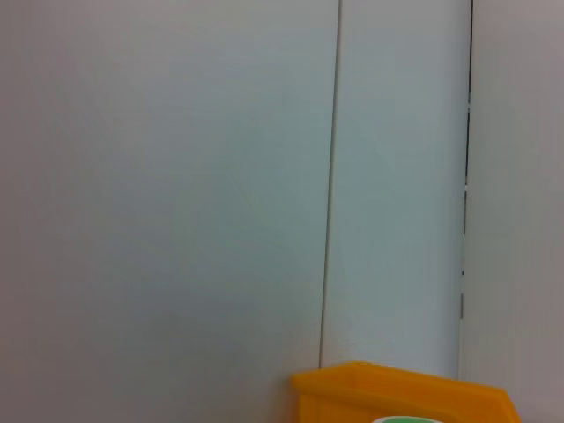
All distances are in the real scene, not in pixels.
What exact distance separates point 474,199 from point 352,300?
37.4 centimetres

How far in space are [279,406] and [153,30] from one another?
1.329 ft

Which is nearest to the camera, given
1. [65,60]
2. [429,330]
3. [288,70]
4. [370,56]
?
[65,60]

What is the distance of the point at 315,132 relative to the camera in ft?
2.095

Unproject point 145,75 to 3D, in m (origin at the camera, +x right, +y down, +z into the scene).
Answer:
(-0.113, -0.121, 0.468)

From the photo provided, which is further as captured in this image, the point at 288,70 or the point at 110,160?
the point at 288,70

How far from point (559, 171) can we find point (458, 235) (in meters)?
0.185

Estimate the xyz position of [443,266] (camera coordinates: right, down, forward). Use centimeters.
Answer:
(27.7, 8.7, 89.2)

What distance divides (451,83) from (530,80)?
12.4 cm

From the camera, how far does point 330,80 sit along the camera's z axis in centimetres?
66.1

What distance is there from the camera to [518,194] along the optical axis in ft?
2.924

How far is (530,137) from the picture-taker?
34.83 inches

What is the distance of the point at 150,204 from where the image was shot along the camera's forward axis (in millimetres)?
469

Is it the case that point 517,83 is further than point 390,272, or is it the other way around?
point 517,83

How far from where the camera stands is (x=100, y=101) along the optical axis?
0.437 m

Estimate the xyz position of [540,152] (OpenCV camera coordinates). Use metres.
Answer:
(0.425, -0.098, 0.872)

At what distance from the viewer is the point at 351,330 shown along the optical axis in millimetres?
693

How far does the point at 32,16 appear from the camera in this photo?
39.9 cm

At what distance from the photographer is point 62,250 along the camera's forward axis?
1.349ft

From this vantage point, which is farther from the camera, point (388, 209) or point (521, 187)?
point (521, 187)

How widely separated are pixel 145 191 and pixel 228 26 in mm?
195

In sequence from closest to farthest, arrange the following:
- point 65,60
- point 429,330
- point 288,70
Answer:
point 65,60
point 288,70
point 429,330

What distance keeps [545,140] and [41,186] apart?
2.524 ft
